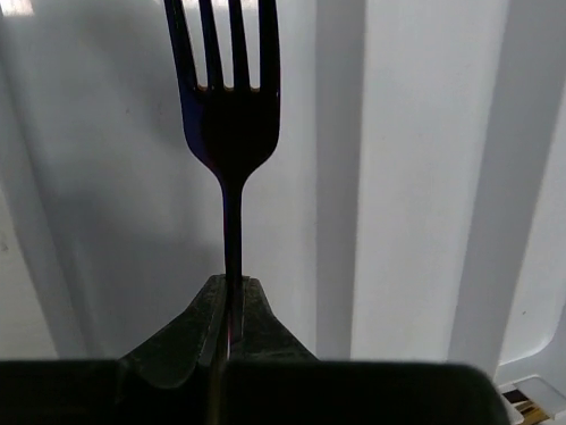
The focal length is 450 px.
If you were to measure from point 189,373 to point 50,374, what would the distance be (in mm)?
38

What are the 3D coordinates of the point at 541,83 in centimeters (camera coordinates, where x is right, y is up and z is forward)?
(11.1, 5.5, 20.1)

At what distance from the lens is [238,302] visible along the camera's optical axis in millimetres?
115

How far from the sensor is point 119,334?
17.0 cm

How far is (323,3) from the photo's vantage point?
5.99 inches

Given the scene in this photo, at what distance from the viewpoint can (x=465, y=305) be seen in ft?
0.781

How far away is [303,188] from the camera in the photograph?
0.176 meters

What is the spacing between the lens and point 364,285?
207 millimetres

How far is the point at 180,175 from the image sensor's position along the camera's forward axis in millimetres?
155

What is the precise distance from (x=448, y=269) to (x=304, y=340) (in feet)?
0.262

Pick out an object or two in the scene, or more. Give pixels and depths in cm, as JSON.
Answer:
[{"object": "fork", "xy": [229, 131], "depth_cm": 11.2}, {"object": "tray", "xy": [413, 188], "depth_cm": 19.6}]

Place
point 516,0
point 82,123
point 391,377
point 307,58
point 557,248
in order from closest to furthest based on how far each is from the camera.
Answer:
point 391,377 < point 82,123 < point 307,58 < point 516,0 < point 557,248

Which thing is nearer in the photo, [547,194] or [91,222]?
[91,222]

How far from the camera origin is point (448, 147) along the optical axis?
195 millimetres

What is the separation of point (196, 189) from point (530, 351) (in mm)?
238

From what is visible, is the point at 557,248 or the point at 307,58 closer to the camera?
the point at 307,58

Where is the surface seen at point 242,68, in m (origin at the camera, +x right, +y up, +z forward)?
(-0.010, 0.035, 0.110)

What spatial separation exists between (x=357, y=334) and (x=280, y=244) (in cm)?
6.9
